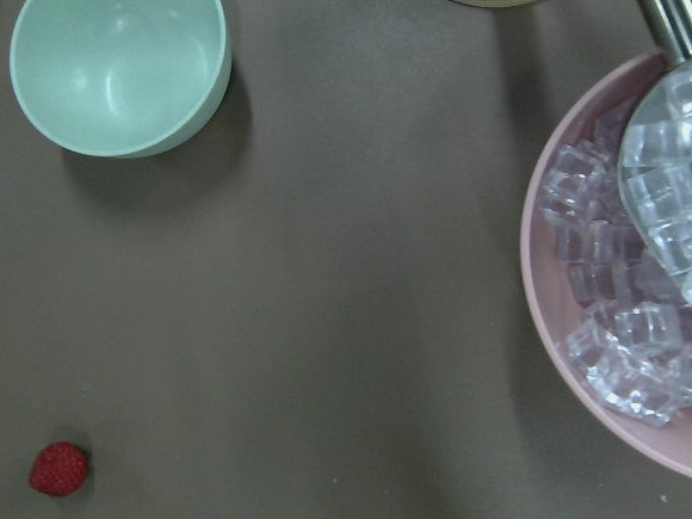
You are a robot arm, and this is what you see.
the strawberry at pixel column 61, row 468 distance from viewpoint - 13.0 in
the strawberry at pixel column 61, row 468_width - 1.2 in
